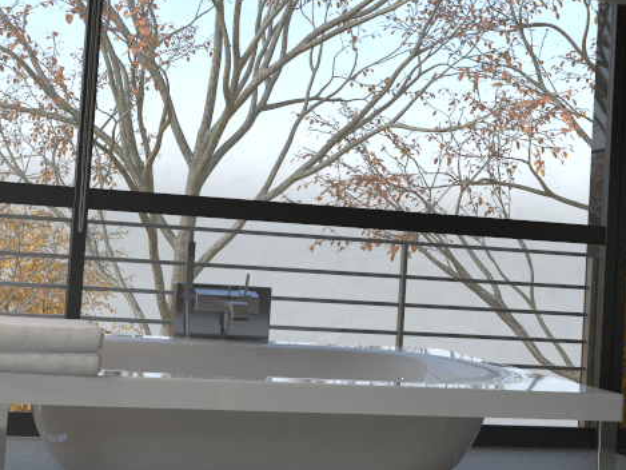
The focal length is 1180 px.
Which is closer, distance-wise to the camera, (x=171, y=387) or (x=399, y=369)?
(x=171, y=387)

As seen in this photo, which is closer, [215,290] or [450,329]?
[215,290]

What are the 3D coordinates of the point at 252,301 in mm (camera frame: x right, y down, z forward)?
(-241, 262, 4725)

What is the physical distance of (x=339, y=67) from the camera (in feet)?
24.0

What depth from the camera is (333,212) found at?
5.47 metres

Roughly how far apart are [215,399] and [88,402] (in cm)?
36

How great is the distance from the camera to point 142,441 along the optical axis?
353cm

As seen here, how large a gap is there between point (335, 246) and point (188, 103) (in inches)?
48.1

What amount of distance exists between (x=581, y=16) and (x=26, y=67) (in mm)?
11579

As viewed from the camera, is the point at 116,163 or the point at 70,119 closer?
the point at 116,163

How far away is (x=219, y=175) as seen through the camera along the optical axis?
6.94 m

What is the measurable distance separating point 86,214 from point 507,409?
2.23m

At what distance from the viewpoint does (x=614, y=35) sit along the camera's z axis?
5.92m

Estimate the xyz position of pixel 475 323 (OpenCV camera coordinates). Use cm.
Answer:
(102, 55, 758)

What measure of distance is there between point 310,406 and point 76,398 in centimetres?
67

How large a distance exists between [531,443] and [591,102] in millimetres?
3111

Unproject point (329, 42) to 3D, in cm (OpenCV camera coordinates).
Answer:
(10, -120, 731)

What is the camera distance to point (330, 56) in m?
7.31

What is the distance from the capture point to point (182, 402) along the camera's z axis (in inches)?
130

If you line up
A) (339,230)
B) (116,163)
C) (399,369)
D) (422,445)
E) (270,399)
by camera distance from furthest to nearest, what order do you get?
(116,163), (339,230), (399,369), (422,445), (270,399)

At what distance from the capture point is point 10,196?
4999mm

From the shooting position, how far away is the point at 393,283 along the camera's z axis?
24.0 ft

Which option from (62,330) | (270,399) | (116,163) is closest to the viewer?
(62,330)
